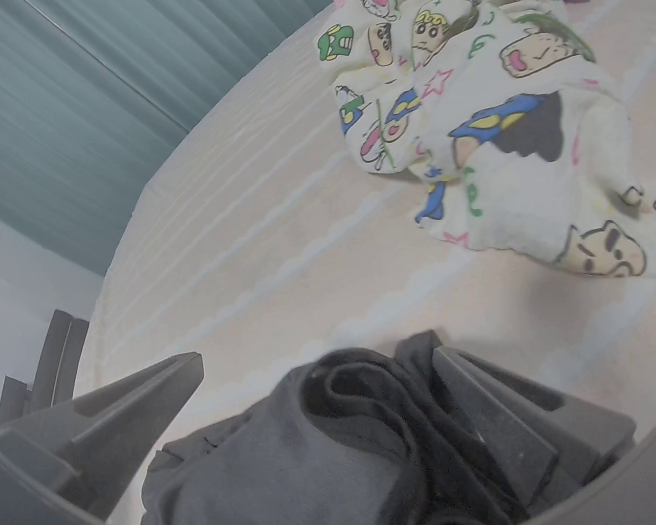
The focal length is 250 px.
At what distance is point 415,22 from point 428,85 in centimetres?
8.6

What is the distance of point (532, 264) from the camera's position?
0.363 ft

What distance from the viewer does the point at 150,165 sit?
4.325 ft

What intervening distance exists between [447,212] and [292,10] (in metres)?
1.516

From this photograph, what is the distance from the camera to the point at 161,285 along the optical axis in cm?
35.9

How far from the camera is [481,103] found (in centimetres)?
9.9

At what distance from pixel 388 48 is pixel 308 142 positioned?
138mm

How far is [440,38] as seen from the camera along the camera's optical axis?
0.481ft

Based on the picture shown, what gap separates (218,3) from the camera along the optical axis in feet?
2.598

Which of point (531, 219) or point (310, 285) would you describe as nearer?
point (531, 219)

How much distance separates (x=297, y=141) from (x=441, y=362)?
0.960 ft

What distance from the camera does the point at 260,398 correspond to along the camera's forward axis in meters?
0.171

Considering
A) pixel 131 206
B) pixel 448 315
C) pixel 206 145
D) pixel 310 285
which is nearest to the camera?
pixel 448 315

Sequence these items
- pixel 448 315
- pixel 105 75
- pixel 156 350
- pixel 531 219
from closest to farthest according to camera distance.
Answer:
pixel 531 219, pixel 448 315, pixel 156 350, pixel 105 75

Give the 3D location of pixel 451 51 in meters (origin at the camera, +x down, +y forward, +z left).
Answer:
(-0.135, 0.123, -0.085)

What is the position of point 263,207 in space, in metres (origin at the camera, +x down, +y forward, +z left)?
(-0.061, 0.275, 0.072)

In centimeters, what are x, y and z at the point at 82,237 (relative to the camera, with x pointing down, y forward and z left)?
(-13.6, 146.5, 193.2)

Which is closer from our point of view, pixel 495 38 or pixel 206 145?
pixel 495 38

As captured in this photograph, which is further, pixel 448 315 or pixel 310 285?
pixel 310 285

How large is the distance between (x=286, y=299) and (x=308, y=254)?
0.040 metres

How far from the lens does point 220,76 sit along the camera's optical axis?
1.077m

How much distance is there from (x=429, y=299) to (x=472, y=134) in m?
0.087

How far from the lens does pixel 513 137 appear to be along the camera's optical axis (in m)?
0.086
